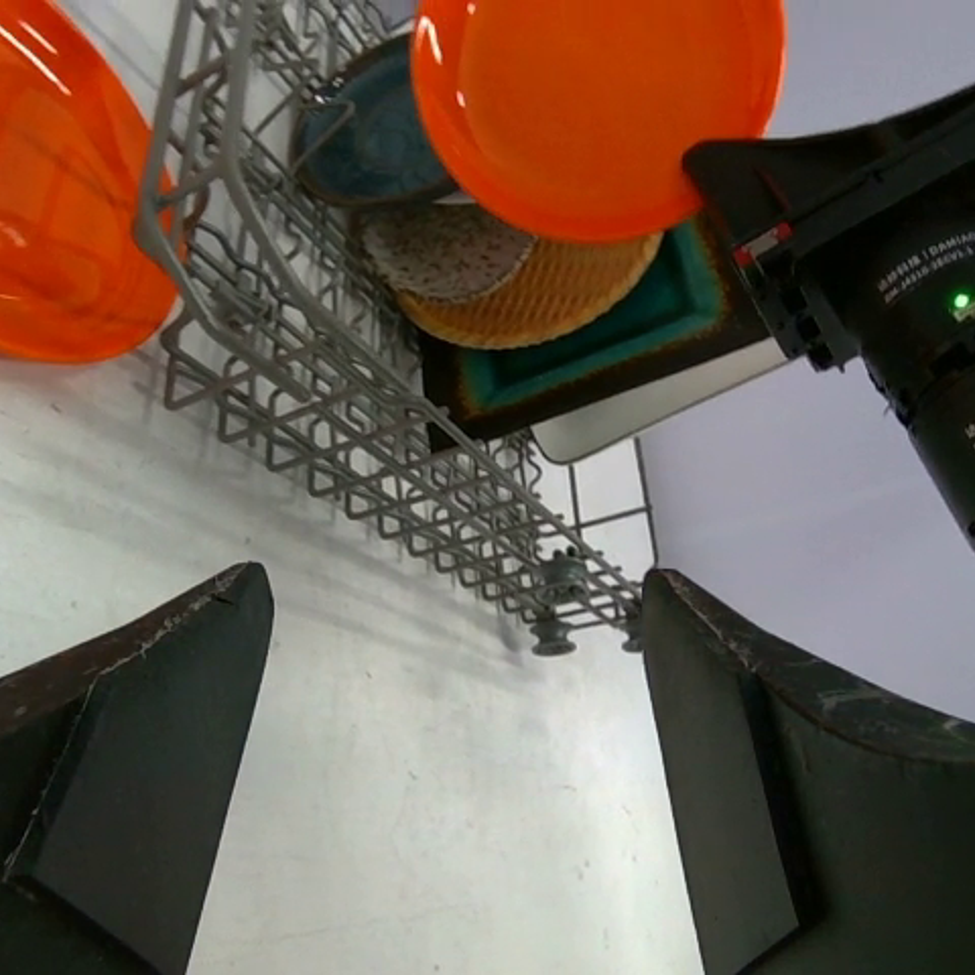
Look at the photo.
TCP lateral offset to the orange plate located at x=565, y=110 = 40 mm to the right
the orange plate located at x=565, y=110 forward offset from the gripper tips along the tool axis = 260 mm
